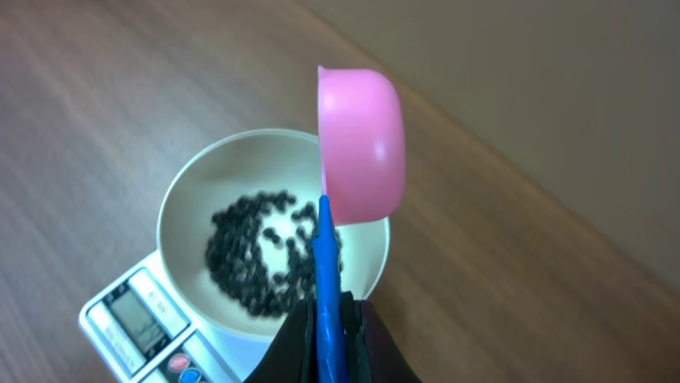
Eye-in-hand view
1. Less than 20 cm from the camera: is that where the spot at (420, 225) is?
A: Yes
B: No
B
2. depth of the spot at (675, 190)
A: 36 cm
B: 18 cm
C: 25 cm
A
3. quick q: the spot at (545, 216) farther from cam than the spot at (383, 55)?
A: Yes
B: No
B
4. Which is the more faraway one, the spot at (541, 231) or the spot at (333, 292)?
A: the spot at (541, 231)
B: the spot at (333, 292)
A
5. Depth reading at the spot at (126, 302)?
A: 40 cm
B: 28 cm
B
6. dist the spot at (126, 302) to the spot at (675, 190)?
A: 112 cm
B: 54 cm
B
